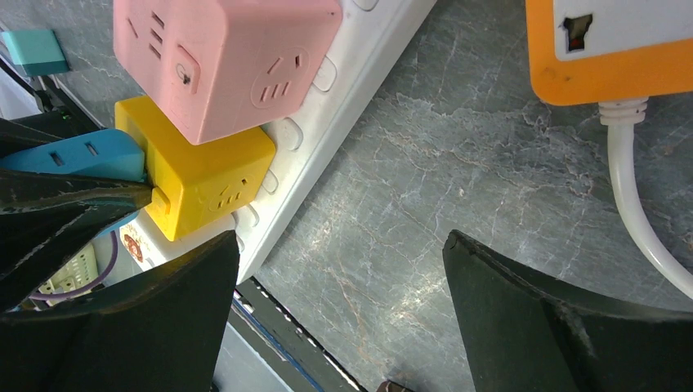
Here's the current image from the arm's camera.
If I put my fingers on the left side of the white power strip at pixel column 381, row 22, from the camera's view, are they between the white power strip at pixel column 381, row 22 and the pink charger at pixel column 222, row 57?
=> Yes
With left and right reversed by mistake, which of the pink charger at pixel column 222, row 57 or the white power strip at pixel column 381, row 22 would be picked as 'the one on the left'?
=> The white power strip
